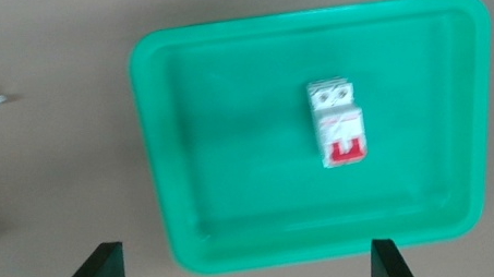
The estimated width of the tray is thirty-four centimetres.
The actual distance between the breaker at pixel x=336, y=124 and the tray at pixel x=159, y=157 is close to seventeen centimetres.
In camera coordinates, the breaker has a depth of thirty-six centimetres.
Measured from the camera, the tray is forty-one centimetres away.
